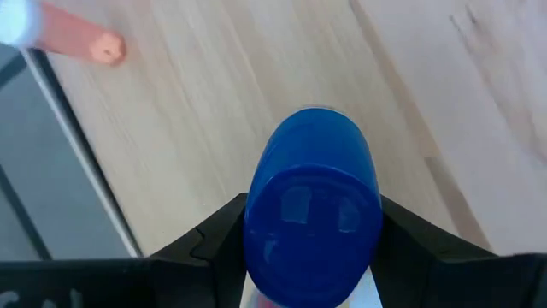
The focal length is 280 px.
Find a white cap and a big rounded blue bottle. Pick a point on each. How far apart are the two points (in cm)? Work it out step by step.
White cap: at (23, 34), depth ≈ 12.7 cm
Big rounded blue bottle: at (312, 229), depth ≈ 7.7 cm
Difference across the image ≈ 14.9 cm
Depth difference = 12.7 - 7.7 = 5.0 cm
Total distance = √(difference across the image² + depth difference²) = √(14.9² + 5.0²) = 15.7 cm
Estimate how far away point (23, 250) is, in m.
1.426
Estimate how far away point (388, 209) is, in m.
0.086
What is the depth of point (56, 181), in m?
1.310
